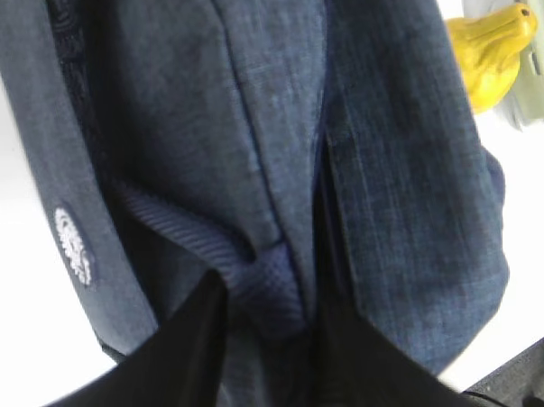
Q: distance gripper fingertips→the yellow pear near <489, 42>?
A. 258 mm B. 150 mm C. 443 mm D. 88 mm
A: A.
